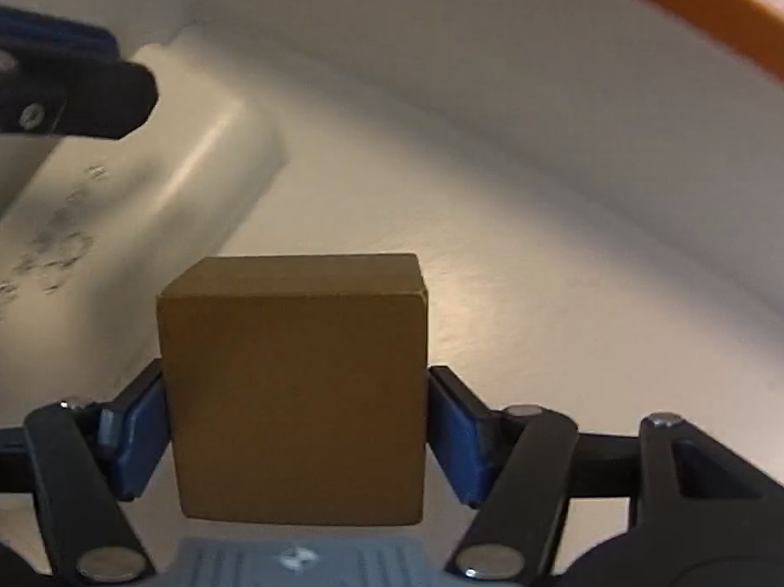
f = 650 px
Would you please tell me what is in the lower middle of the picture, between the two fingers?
It is a plain brown box-shaped object.
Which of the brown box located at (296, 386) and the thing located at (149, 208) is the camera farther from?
The thing located at (149, 208).
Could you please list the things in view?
Brown box, black and blue gripper fingers, pale object with raised markings, white surface, orange edge
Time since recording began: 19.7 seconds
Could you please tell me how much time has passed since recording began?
19.7 seconds
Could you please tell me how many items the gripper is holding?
The gripper is holding one item.
